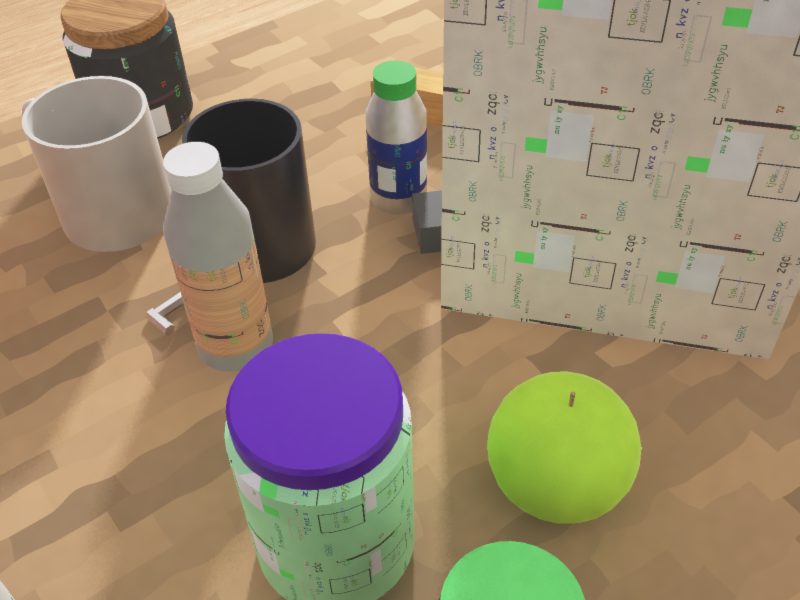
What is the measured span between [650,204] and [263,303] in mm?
242

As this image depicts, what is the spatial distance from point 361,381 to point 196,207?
0.16 metres

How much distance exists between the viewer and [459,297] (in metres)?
0.61

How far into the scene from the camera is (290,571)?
44.7 cm

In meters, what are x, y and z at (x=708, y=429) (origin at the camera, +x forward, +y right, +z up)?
(0.551, 0.186, -0.078)

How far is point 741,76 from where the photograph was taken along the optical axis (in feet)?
1.47

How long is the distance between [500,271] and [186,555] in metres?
0.26

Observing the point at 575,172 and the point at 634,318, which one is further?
the point at 634,318

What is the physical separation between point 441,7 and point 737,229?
0.48m

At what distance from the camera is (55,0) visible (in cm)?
263.5

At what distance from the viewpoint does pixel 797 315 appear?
612mm

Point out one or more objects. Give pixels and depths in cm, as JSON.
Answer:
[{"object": "jar", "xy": [324, 467], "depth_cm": 38.5}]

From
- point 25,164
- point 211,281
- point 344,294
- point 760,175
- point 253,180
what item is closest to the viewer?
point 760,175

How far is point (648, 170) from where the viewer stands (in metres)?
0.50

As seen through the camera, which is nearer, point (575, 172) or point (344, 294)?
point (575, 172)

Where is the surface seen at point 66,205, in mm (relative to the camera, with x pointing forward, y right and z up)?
(645, -236, 67)

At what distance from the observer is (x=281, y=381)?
0.42 m

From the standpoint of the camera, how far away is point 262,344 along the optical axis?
590 millimetres
